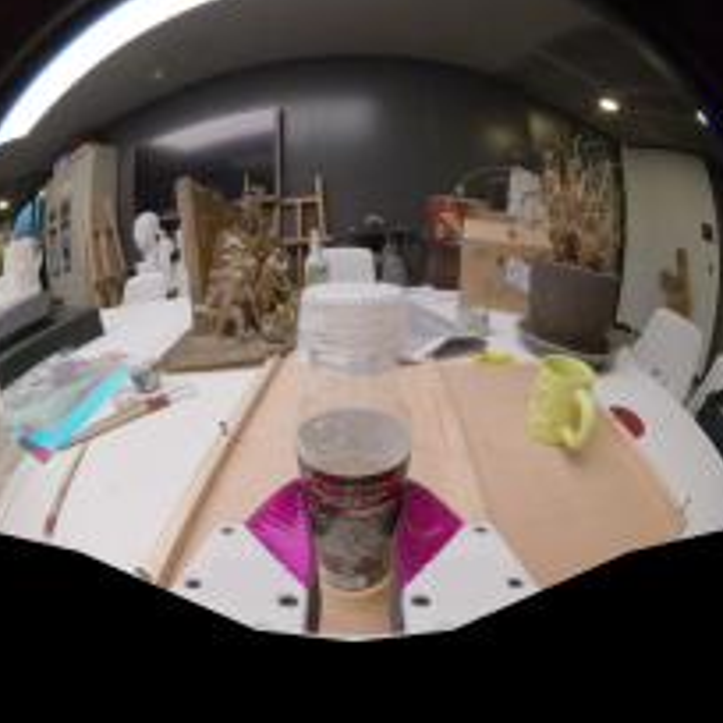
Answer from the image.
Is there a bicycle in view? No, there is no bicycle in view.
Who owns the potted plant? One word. Unknown
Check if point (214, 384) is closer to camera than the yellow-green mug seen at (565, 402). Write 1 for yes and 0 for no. 0
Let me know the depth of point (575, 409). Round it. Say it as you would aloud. twelve inches
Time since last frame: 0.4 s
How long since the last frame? 0.4 s
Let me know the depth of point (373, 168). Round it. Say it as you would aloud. eighty-six inches
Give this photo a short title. Gripper at a cluttered studio table
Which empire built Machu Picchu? The Inca Empire built Machu Picchu.
